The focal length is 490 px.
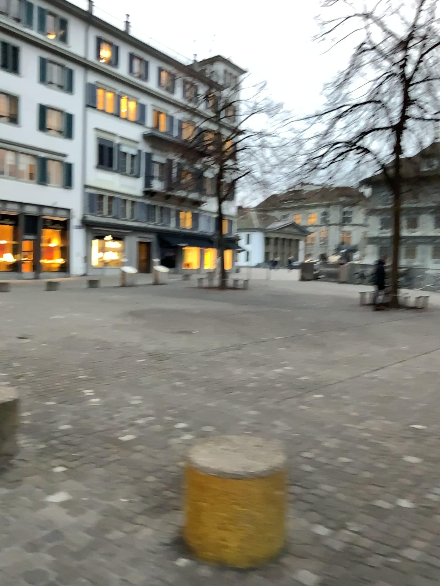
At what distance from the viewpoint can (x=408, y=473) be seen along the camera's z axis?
3158mm

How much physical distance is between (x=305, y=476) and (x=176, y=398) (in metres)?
1.80

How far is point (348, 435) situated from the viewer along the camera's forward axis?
3.84m

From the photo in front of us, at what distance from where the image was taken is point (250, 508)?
205cm

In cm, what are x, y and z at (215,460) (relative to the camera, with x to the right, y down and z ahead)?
(-2, 82, 230)

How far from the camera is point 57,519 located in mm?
2504

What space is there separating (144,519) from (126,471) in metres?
0.58

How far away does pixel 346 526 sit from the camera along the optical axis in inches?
98.3

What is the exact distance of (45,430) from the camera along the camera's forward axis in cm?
369

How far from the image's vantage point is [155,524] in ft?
8.13

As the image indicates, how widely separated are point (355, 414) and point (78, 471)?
96.9 inches

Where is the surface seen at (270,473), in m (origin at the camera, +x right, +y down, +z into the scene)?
(0.22, 0.81, 2.12)

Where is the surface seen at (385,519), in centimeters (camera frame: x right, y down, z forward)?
(87, 123, 258)

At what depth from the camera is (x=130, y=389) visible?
16.0ft

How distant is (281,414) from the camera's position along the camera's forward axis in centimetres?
429
